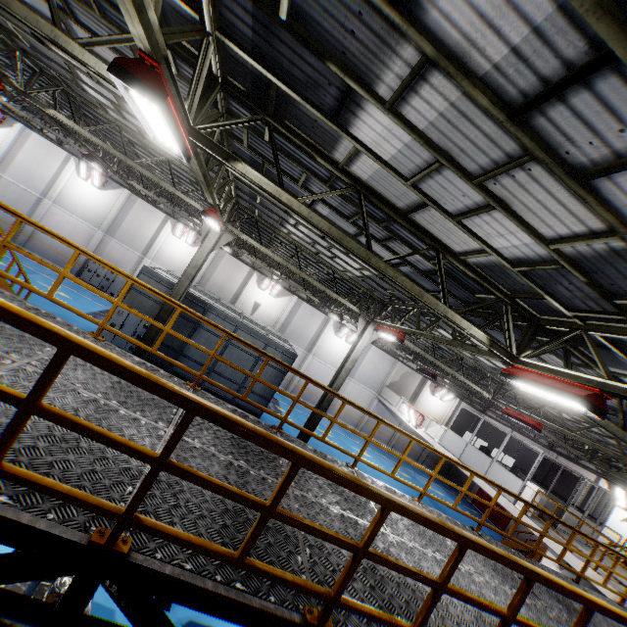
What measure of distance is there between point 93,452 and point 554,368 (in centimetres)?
717

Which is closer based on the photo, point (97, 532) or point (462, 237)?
point (97, 532)

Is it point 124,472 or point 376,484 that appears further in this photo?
point 376,484

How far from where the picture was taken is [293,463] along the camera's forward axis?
2678 millimetres

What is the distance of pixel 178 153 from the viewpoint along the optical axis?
4.77 metres

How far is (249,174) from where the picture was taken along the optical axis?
5.18 m

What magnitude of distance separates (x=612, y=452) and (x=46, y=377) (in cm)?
1515

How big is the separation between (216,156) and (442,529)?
5.75m

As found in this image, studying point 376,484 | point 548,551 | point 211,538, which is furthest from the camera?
point 548,551

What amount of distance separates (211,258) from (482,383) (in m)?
22.7

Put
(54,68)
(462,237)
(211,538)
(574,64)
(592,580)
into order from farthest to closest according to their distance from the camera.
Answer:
1. (54,68)
2. (592,580)
3. (462,237)
4. (211,538)
5. (574,64)

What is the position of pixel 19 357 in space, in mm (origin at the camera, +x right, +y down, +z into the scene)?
(-3786, 561, 4031)

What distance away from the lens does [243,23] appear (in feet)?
12.4

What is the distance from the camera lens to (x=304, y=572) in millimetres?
3381

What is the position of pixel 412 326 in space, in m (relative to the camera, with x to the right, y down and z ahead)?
(5.15, 0.68, 16.23)

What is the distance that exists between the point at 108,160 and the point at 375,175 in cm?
2751

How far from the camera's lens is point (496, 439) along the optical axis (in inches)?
1225

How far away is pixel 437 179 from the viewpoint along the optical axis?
441cm

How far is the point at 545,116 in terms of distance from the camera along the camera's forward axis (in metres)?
2.79

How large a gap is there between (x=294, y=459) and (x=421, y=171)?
3994 millimetres

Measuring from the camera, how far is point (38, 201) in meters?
23.8

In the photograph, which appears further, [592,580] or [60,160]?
[60,160]

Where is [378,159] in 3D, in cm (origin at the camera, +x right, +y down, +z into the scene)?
(97, -229, 465)
